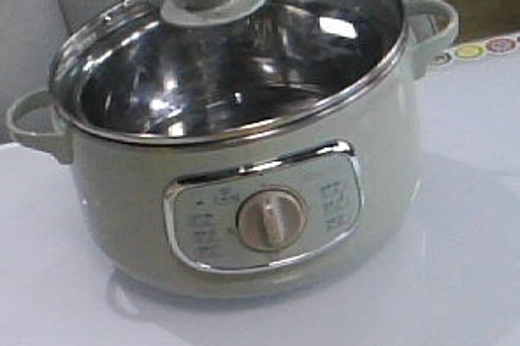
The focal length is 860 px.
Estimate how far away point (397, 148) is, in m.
0.55
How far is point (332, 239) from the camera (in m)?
0.53
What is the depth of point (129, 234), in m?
0.56
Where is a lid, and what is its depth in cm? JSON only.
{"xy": [264, 27], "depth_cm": 54.5}
